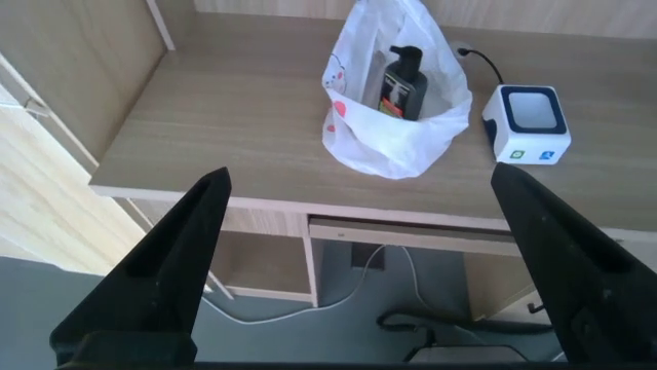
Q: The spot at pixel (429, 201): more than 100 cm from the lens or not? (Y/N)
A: N
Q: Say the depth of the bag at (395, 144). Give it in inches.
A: About 17.2 in from the camera.
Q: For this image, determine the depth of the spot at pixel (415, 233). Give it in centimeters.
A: Somewhere near 55.1 cm.
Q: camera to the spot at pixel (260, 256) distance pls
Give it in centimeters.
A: It's about 102.7 cm away.
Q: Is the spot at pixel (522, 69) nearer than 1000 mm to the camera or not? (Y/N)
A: Y
